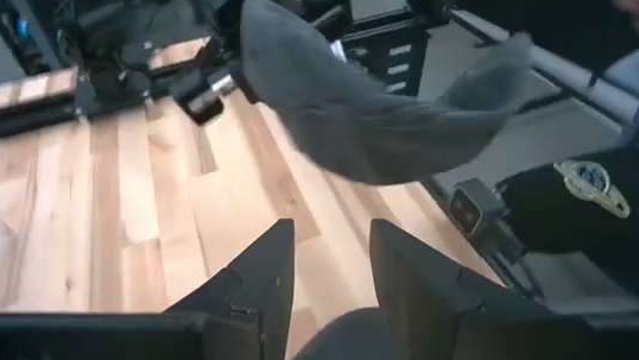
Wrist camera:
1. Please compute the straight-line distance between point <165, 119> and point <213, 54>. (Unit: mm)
Somewhere around 300 millimetres.
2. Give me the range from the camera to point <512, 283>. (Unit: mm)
It's about 390 millimetres away.
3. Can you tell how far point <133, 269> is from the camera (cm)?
Somewhere near 41.5 centimetres.
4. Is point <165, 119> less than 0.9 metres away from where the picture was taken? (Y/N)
Y.
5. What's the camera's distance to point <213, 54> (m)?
Approximately 0.339 metres.
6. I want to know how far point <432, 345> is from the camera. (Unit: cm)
The camera is 7.1 centimetres from point <432, 345>.
